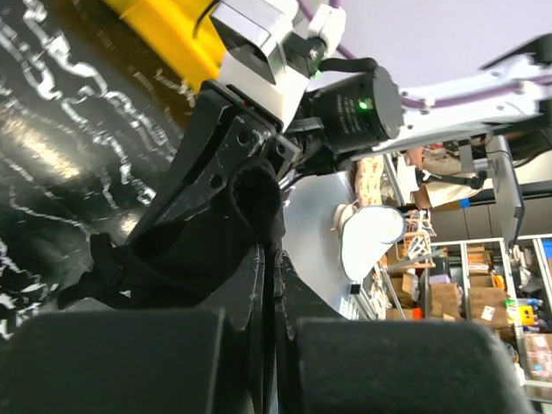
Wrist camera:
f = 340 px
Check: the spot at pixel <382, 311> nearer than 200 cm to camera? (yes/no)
no
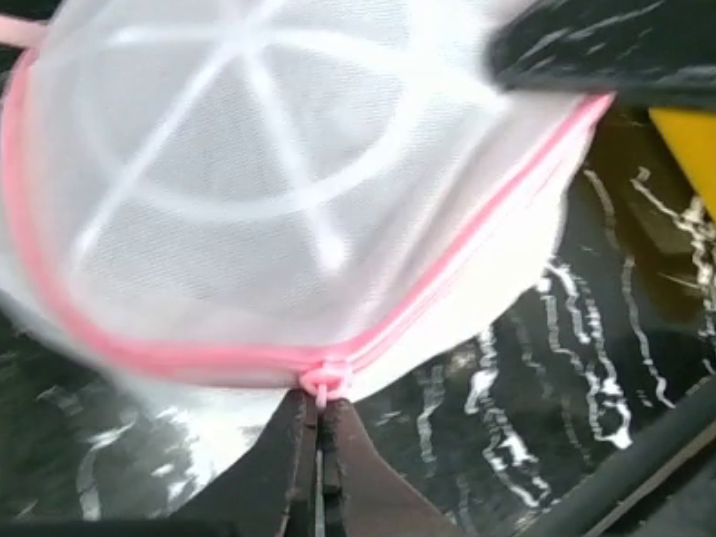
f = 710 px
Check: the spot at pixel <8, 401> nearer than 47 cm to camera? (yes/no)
yes
